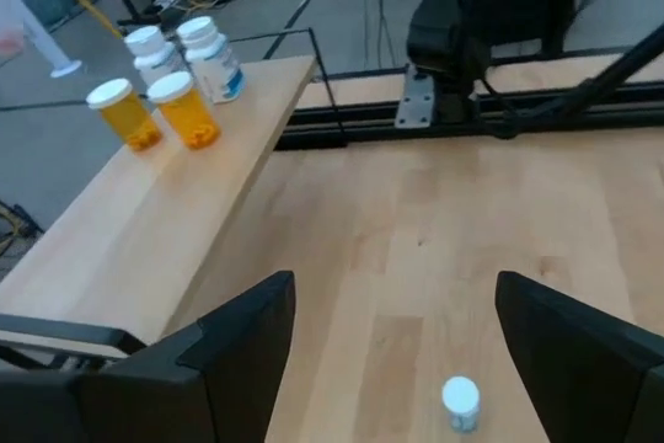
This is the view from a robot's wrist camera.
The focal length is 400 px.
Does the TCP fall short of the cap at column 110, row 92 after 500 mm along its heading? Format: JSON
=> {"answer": false}
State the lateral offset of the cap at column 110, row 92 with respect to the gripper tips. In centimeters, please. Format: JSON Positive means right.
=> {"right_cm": -26.6}
